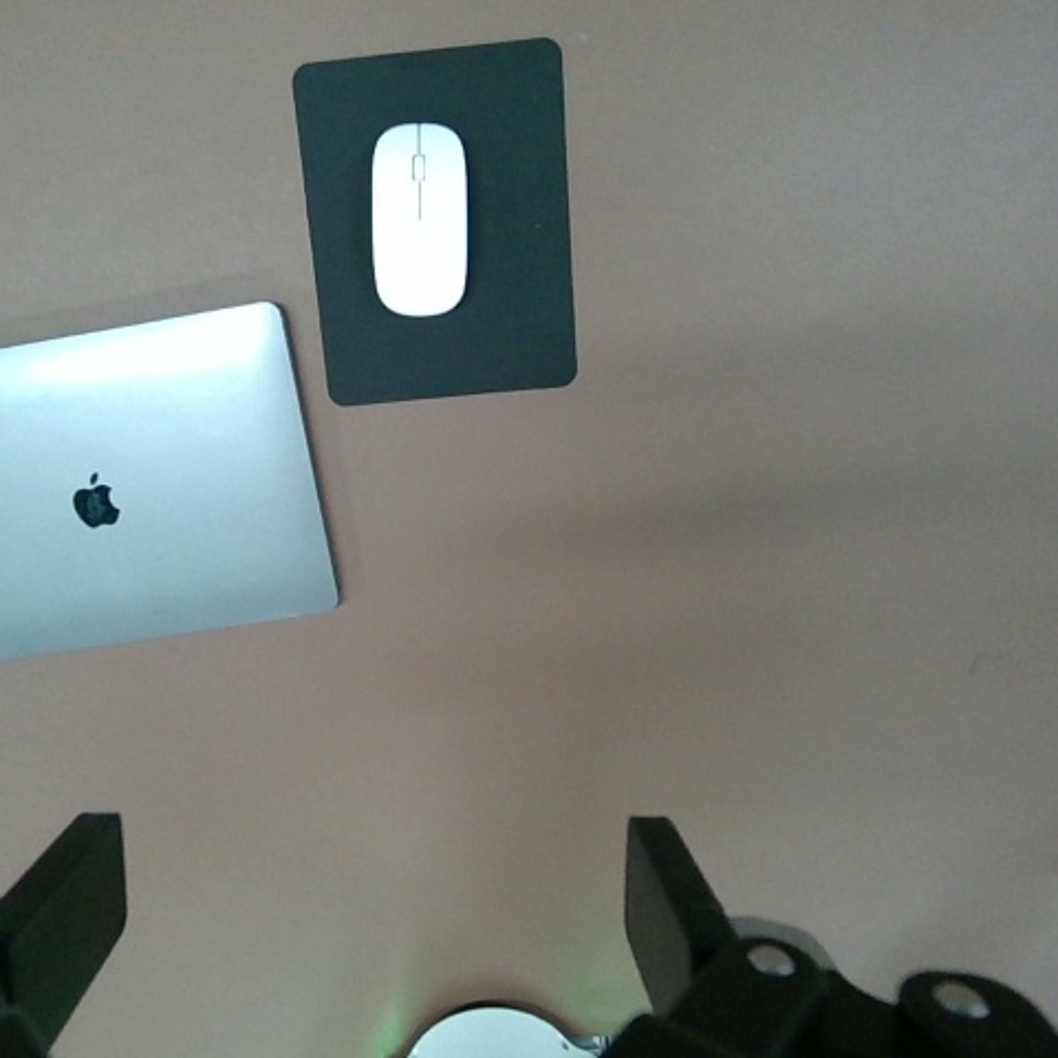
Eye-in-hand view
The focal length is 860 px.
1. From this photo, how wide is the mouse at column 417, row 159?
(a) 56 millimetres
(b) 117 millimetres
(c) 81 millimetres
a
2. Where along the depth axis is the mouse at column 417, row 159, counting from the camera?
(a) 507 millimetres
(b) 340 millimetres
a
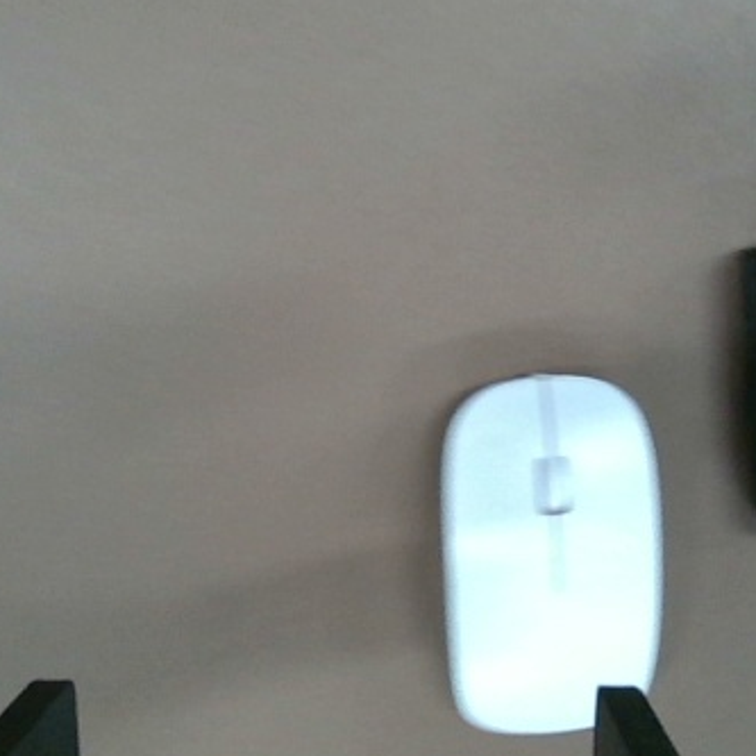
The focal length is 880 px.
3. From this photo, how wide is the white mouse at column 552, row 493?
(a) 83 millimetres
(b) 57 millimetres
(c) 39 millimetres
b
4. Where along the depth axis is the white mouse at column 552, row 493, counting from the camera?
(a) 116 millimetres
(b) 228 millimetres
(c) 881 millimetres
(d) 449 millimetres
b
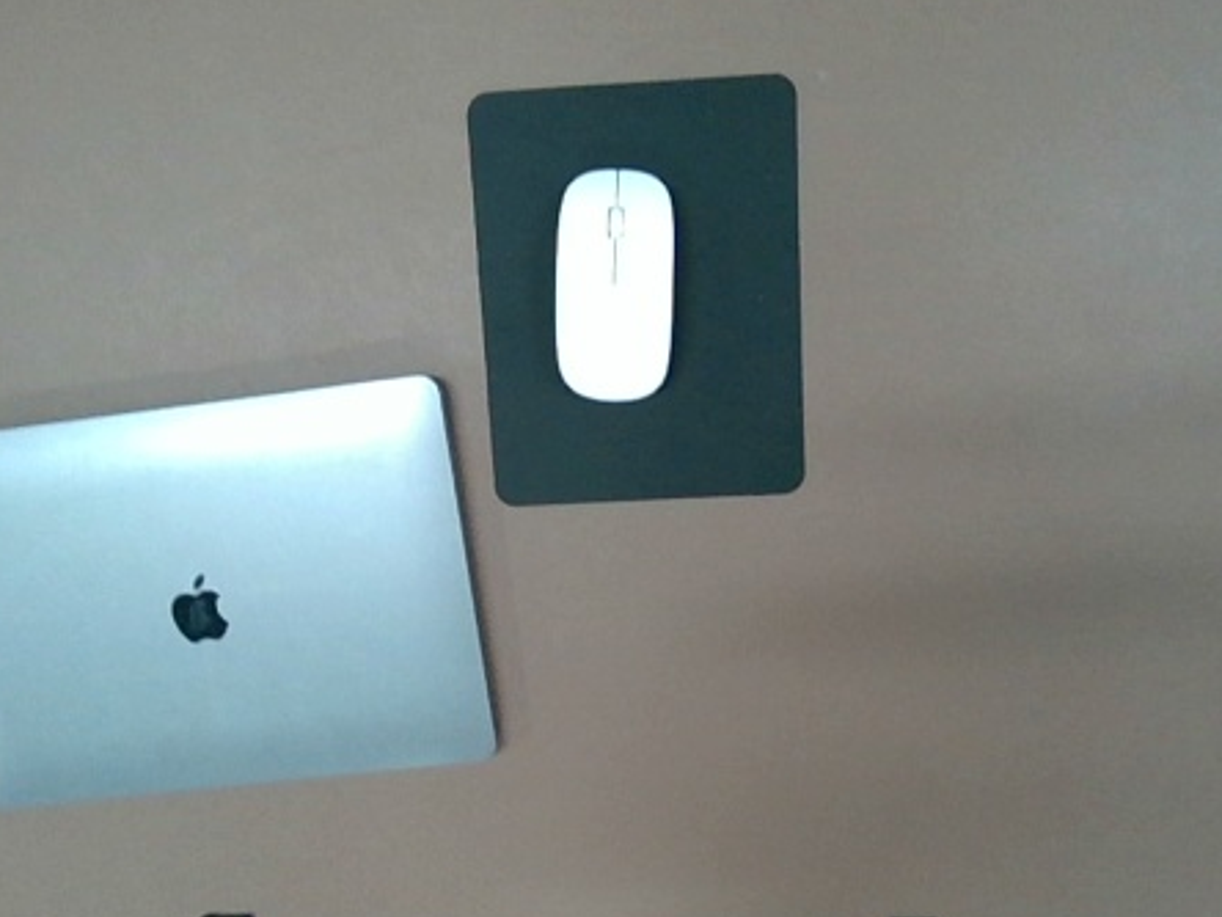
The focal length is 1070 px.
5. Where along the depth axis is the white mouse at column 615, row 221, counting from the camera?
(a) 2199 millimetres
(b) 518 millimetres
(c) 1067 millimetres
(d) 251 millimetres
b
